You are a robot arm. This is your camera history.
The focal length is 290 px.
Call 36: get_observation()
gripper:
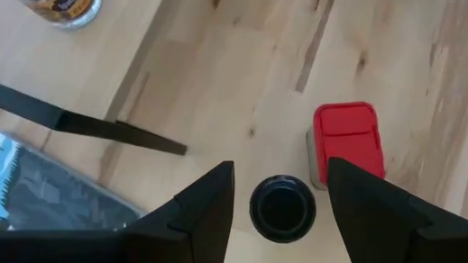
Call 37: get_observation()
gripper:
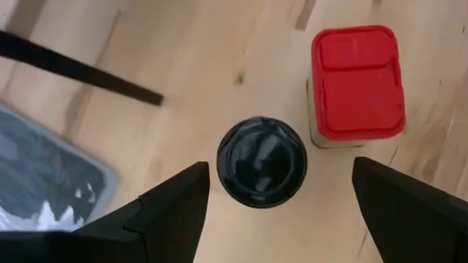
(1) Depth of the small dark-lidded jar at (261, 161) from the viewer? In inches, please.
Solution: 5.4 inches.
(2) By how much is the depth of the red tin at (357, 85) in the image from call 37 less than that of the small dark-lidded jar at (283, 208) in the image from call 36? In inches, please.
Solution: 1.1 inches.
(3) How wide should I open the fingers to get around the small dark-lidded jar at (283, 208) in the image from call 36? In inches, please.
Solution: 1.7 inches.
